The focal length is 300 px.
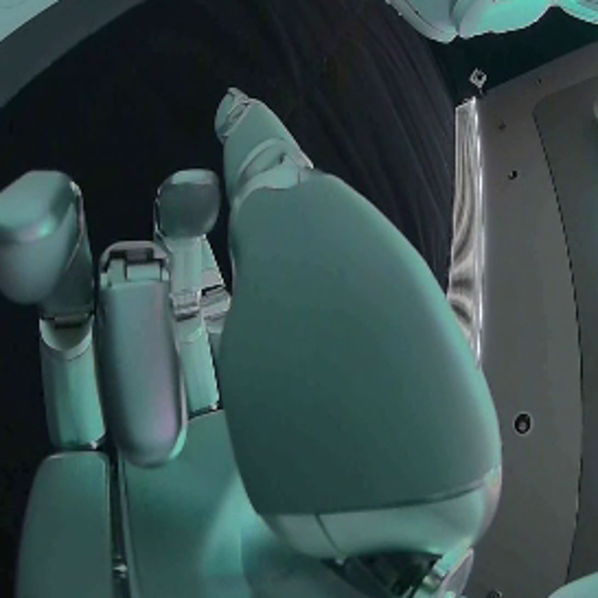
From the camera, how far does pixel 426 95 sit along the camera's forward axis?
6.628ft

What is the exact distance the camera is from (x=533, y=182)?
1776 millimetres

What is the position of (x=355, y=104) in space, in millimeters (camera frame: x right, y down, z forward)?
(271, -690, 1191)

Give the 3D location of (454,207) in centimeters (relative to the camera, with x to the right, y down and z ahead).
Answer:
(135.4, -58.4, 230.9)

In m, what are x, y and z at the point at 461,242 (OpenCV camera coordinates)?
(1.305, -0.320, 2.167)

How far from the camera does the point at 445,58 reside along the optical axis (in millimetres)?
2415

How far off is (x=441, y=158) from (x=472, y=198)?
0.386 meters

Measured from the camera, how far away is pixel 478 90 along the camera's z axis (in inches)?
98.94

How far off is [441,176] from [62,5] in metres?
2.468

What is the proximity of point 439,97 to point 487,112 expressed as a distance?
58.7 centimetres

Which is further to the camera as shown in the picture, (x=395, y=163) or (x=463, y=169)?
(x=463, y=169)

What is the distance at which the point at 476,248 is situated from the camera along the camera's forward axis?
202.9cm

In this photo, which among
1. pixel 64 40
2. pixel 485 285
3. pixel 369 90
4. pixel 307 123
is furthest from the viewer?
pixel 485 285

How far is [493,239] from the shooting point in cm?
193.1

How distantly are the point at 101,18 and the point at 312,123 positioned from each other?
32.26 inches

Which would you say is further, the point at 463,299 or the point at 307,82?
the point at 463,299

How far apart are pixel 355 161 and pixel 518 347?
1371 mm

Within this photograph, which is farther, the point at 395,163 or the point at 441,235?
the point at 441,235

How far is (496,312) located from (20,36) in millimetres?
2256

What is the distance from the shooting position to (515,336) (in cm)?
158.1

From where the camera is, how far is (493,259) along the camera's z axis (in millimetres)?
1885

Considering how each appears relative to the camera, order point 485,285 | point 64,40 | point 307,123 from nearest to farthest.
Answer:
point 64,40 < point 307,123 < point 485,285

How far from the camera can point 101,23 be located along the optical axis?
0.757 ft
